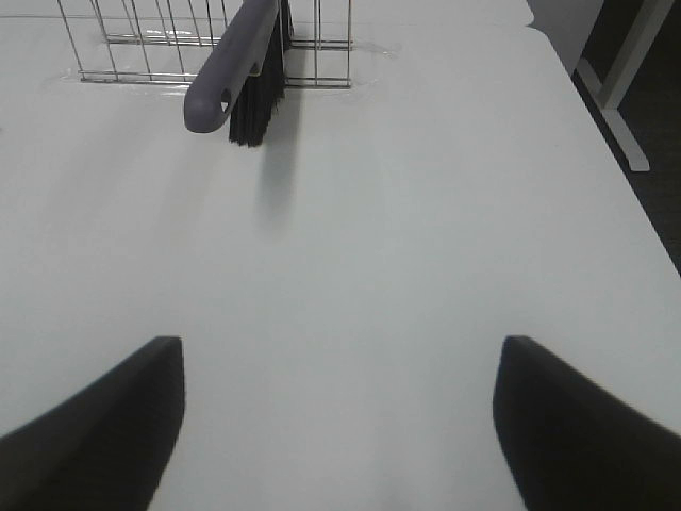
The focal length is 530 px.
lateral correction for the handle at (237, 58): left
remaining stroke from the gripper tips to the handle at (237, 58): 12.9 inches
